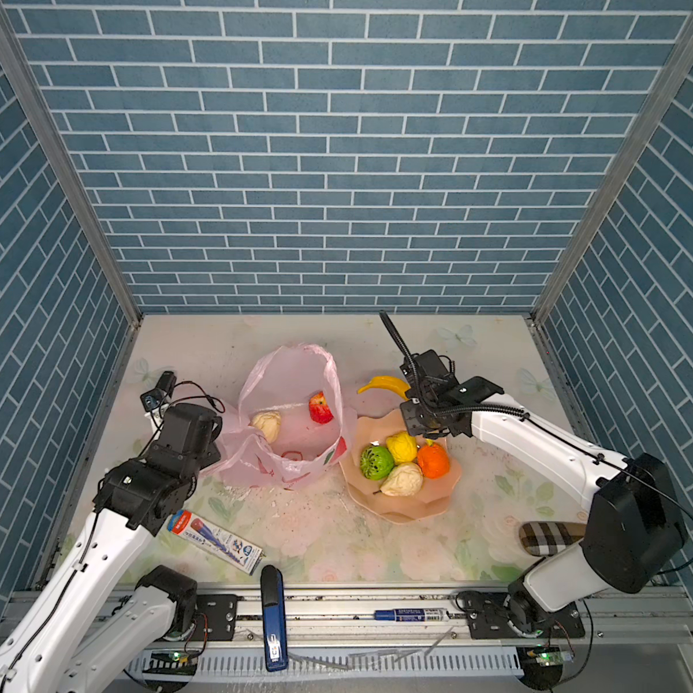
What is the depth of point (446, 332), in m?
1.209
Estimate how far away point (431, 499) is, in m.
0.861
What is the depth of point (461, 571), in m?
0.808
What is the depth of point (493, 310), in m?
1.279
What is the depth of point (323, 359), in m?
0.680
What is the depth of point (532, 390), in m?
1.085
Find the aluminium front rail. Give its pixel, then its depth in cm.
(404, 616), 74.4 cm
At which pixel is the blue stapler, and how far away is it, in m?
(274, 625), 0.713 m
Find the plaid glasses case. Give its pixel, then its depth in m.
(537, 538), 0.811 m
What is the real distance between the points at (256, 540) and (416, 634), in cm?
33.2
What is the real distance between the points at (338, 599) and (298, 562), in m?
0.096
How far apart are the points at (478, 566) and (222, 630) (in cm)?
48.3
